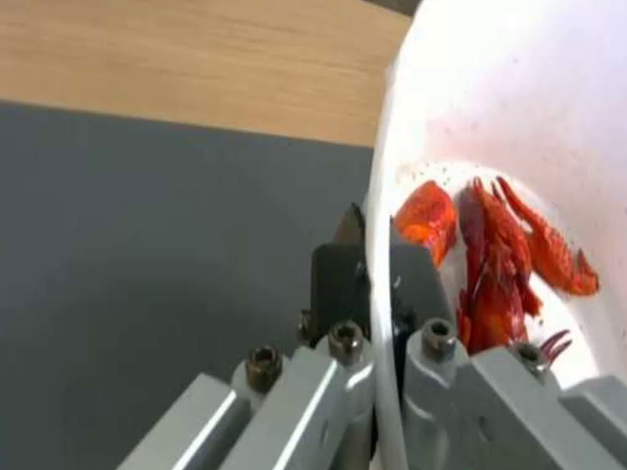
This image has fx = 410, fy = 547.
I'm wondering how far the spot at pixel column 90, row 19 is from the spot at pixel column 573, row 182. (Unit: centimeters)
44.9
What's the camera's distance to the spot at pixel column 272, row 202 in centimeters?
40.8
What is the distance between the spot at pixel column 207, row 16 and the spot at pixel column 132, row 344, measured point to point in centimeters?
33.4
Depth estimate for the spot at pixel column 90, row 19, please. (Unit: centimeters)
42.3
